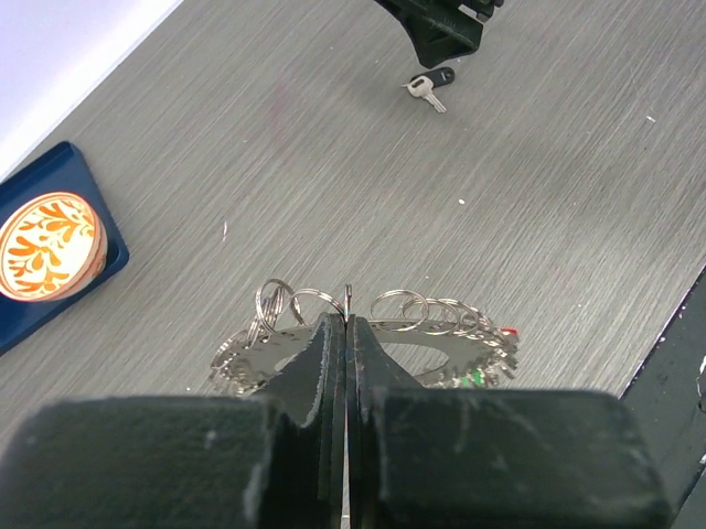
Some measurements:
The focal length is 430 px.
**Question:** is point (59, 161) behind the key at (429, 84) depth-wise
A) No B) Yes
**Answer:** B

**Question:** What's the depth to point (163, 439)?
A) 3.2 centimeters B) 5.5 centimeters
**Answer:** A

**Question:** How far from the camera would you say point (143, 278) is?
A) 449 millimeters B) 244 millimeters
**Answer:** A

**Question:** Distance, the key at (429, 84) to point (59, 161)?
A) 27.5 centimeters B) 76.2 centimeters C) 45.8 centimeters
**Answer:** C

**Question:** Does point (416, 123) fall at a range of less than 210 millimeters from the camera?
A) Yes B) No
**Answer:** B

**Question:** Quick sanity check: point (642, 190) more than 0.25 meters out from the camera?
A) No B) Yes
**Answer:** B

